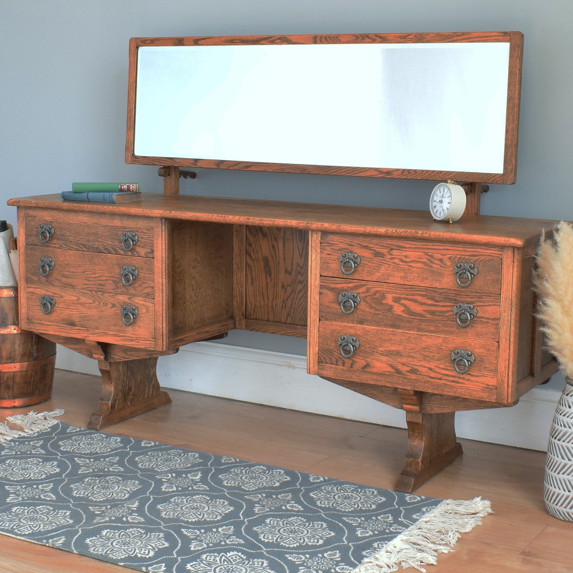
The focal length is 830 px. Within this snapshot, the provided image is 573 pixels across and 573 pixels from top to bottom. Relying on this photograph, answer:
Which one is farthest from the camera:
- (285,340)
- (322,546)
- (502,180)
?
(285,340)

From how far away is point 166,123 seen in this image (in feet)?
8.96

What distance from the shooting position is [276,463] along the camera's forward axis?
234cm

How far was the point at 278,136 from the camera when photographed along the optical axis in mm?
2558

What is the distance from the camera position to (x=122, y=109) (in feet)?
9.99

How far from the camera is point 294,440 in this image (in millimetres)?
2532

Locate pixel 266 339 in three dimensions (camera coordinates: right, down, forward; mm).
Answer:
(-70, 186, 2873)

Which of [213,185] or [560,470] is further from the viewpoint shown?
[213,185]

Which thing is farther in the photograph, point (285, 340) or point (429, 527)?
point (285, 340)

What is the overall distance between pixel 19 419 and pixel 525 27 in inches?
76.2

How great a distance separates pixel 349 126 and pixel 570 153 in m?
0.64

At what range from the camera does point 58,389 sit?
9.96ft

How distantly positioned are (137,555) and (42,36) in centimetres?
218

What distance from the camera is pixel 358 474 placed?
2.27 metres

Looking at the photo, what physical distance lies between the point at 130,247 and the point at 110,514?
783mm

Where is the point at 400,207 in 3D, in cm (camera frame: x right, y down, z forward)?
(35, -25, 257)

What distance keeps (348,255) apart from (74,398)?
4.30ft

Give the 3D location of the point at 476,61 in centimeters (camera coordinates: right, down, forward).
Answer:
(52, -62, 226)

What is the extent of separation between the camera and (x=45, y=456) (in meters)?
2.35

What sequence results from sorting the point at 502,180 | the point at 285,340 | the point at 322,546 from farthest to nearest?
the point at 285,340, the point at 502,180, the point at 322,546

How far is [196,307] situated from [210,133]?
1.85ft

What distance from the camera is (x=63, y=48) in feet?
10.3
